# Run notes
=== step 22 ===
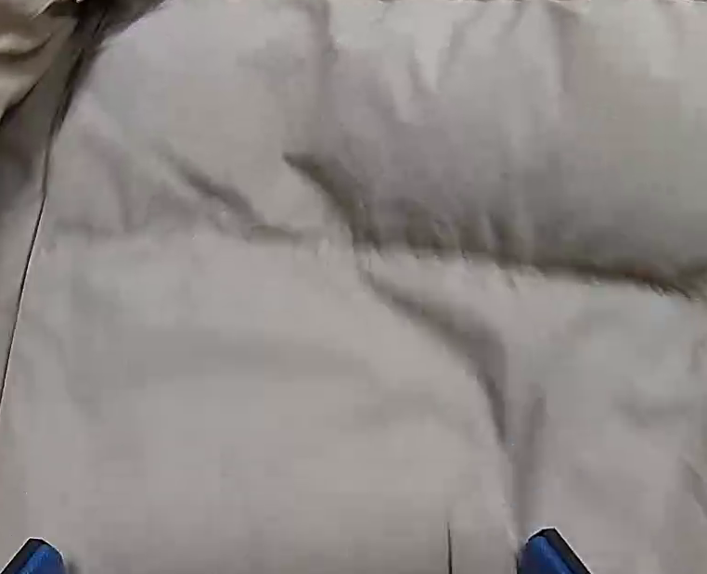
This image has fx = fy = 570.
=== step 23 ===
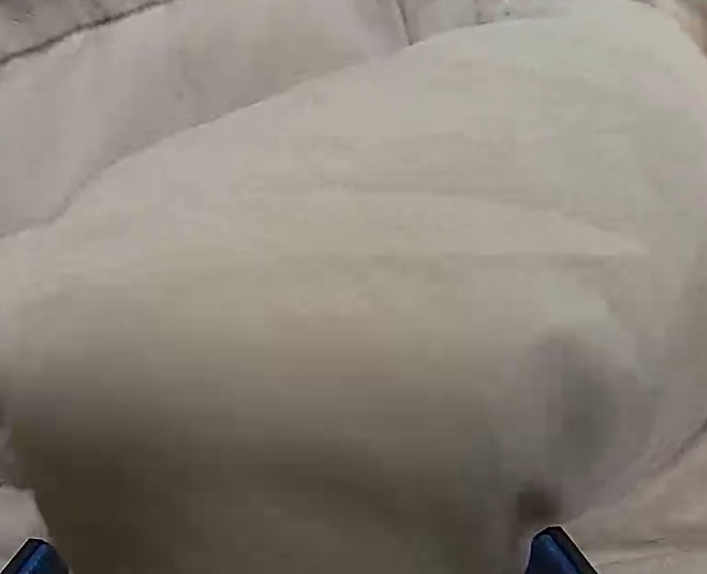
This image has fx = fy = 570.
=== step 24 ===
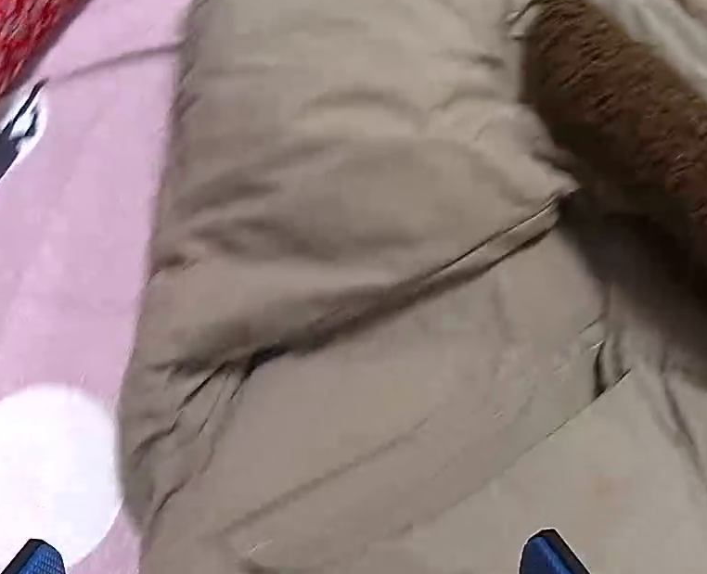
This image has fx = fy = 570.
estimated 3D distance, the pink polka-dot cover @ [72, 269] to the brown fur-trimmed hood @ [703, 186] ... 24.8cm.
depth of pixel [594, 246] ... 21.8cm.
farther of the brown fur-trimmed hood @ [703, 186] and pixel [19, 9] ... Pixel [19, 9].
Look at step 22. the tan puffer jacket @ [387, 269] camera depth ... 13.7cm.
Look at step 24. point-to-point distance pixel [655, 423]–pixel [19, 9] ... 34.3cm.
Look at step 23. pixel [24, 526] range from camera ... 8.9cm.
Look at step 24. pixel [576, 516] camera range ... 16.2cm.
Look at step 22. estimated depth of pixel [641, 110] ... 12.9cm.
